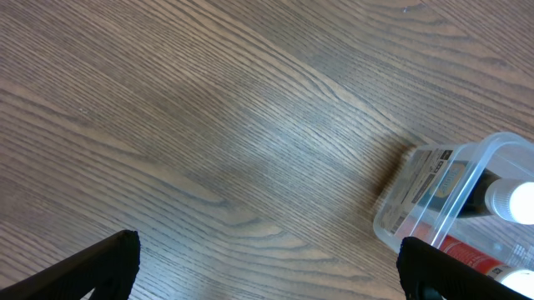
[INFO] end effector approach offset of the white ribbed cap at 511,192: 3.2 in
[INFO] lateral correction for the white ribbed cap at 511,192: right
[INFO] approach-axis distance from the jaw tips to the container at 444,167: 4.9 in
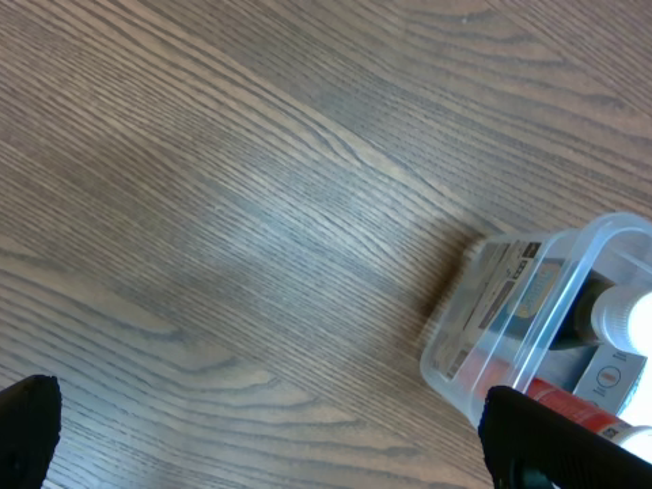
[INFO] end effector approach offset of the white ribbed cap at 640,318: 3.3 in
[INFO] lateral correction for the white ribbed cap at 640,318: right
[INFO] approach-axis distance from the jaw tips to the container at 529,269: 5.1 in
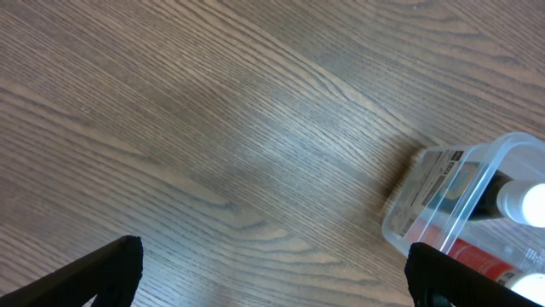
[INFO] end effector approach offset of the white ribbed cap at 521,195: 3.2 in
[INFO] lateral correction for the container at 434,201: right
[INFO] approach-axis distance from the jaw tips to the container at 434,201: 4.4 in
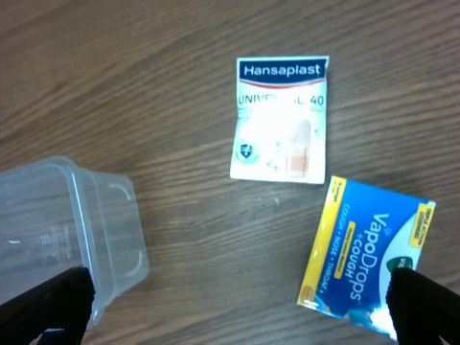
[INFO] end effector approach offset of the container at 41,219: 8.8 in
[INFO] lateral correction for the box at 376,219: right
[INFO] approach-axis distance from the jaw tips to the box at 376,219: 5.4 in
